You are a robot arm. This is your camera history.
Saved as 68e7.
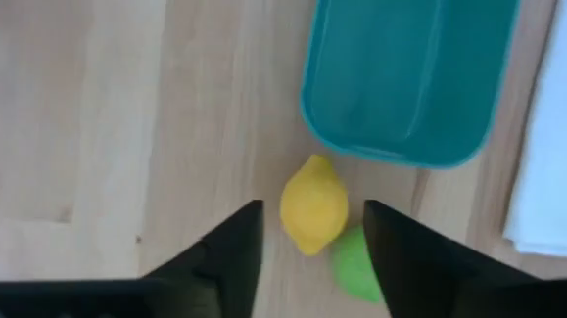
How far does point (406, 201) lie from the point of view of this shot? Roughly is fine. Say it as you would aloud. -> twenty-three centimetres
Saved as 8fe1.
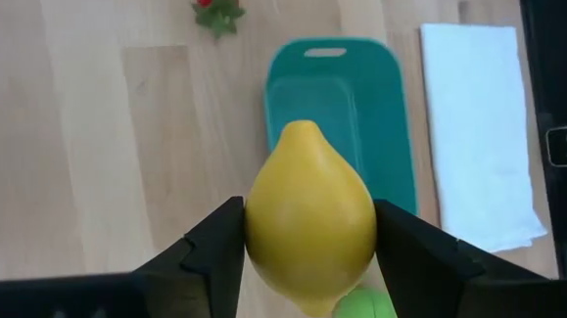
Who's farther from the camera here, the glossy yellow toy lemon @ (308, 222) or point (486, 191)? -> point (486, 191)
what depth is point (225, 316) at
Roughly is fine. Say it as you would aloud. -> seven centimetres
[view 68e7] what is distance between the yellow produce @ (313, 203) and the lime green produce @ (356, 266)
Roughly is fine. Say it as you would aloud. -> five centimetres
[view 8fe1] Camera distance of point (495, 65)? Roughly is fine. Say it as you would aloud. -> thirty-three centimetres
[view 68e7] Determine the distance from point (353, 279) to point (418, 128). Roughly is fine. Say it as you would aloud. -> eleven centimetres
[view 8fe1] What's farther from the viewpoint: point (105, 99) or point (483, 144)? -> point (483, 144)
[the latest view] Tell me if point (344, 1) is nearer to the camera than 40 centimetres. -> yes
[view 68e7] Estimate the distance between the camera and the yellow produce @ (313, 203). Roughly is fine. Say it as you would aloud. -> nineteen centimetres
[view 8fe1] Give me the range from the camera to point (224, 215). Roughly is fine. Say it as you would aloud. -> nine centimetres
